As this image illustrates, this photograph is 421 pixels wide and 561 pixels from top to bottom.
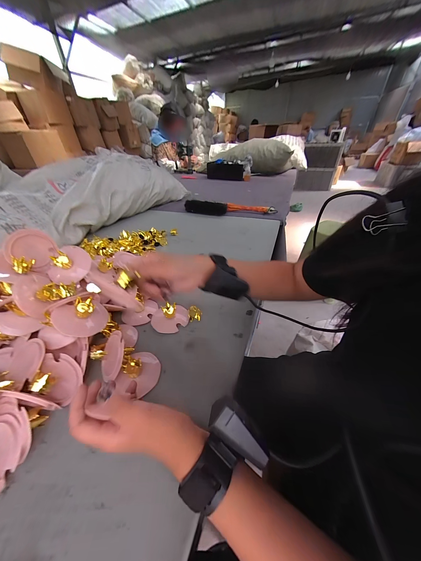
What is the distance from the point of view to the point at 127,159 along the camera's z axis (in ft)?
2.909

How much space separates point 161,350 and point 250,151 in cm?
187.4

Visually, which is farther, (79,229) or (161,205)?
(161,205)

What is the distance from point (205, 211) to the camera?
0.938m

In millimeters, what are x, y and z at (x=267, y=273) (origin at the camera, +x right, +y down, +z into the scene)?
(99, -12, 344)

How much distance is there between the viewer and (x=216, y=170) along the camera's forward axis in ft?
5.072

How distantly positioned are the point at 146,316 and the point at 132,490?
264mm

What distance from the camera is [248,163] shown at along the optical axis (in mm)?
1455

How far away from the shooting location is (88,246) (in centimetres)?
60.6

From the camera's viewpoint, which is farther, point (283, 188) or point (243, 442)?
point (283, 188)

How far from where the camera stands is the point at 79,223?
0.694m

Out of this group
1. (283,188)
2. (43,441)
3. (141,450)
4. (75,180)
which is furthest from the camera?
(283,188)

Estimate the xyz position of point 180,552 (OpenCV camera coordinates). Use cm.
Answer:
(-2.8, 25.1, 18.4)

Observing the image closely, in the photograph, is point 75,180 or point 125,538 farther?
point 75,180

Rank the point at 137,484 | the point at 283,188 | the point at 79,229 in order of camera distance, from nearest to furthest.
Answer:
the point at 137,484 < the point at 79,229 < the point at 283,188

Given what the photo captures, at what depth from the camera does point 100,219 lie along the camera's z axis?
2.384 ft

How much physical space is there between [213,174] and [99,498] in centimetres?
172.0

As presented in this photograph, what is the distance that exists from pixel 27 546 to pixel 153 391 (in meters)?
0.165

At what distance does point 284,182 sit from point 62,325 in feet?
5.985

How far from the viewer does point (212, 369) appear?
1.081 ft

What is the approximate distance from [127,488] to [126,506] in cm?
1.4

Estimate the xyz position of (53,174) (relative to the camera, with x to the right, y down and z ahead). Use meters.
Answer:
(-0.660, -0.447, 0.834)

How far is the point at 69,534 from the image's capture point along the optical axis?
194mm
